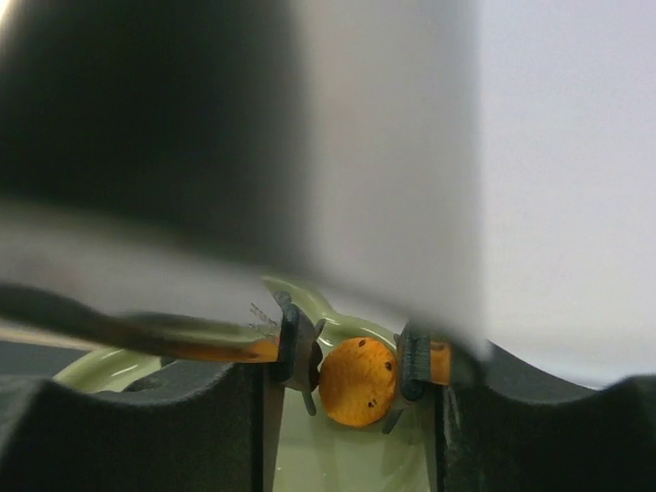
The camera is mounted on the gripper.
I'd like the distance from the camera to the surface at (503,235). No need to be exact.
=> 0.36 meters or so.
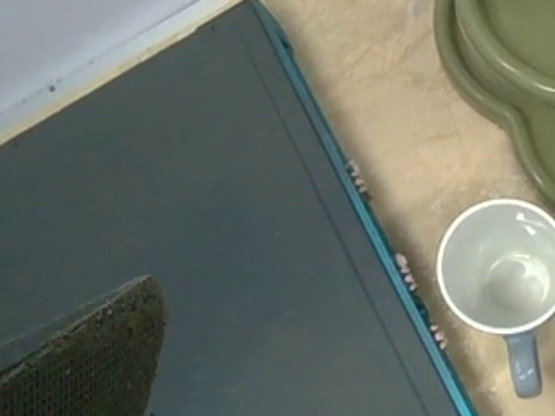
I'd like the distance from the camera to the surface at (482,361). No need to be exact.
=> 0.46 meters or so.
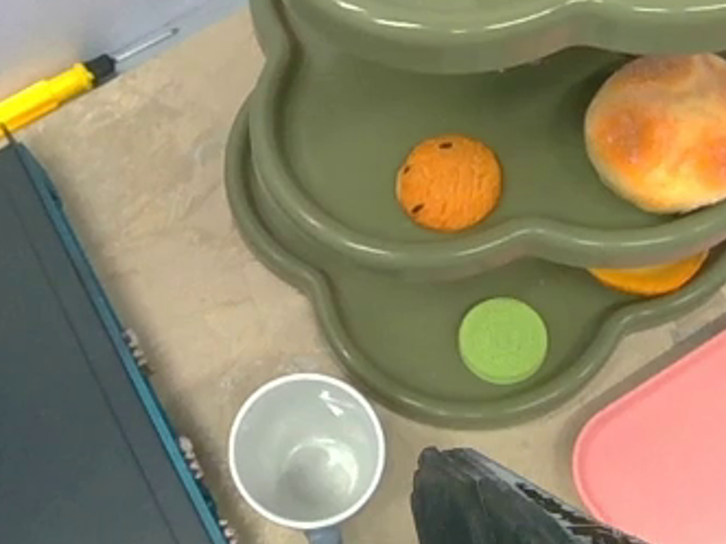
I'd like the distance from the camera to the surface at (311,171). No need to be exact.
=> 0.40 meters or so.
